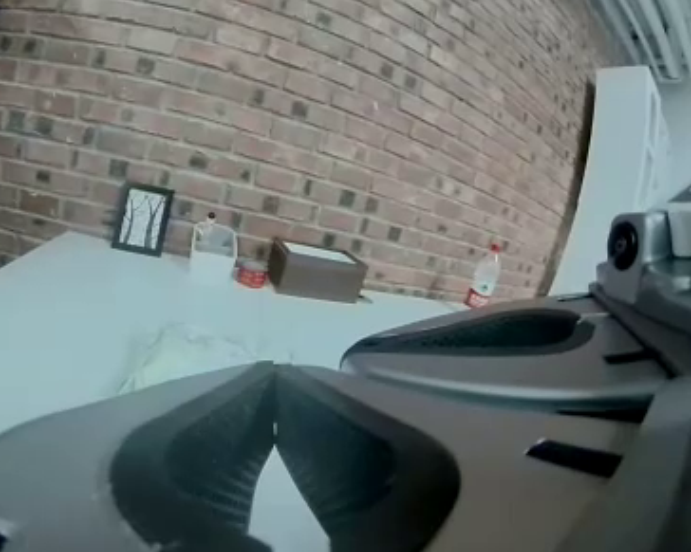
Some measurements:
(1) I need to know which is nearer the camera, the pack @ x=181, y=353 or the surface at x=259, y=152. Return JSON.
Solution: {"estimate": "pack @ x=181, y=353"}
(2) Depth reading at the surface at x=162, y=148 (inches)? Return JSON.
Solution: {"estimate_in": 19.0}
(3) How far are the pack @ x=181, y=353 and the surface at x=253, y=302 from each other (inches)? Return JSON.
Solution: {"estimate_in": 11.7}
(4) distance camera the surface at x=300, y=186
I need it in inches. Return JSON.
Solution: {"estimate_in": 25.7}
